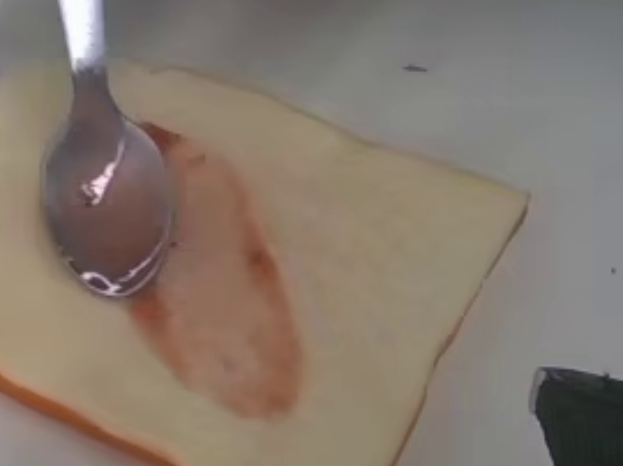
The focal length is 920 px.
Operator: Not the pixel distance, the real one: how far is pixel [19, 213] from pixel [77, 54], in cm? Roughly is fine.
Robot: Somewhere around 4 cm.
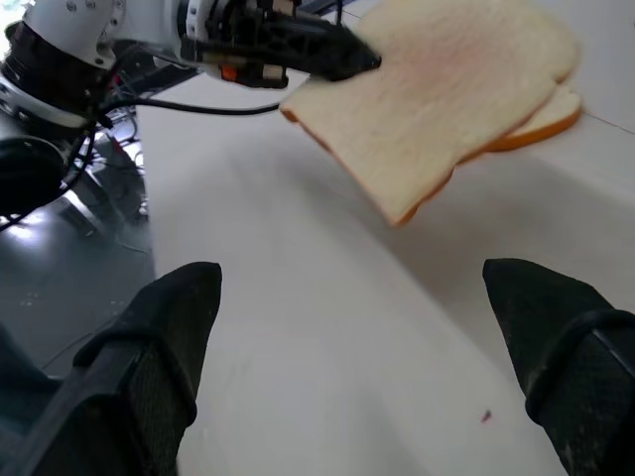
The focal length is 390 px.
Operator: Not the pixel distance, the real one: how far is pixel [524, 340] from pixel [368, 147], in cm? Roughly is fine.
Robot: Somewhere around 15 cm.
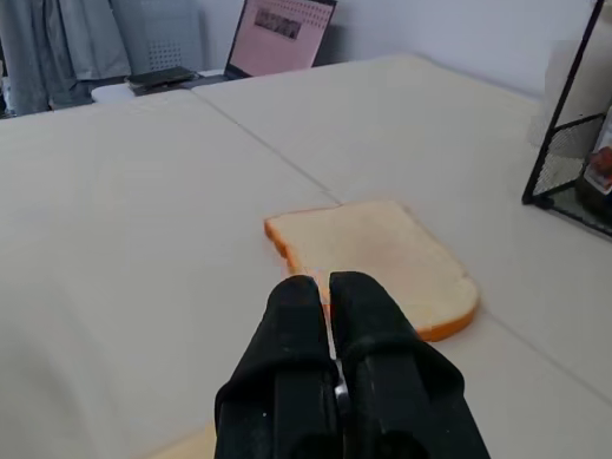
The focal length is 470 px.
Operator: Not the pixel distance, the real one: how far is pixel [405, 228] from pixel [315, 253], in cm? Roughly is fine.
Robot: Somewhere around 7 cm.
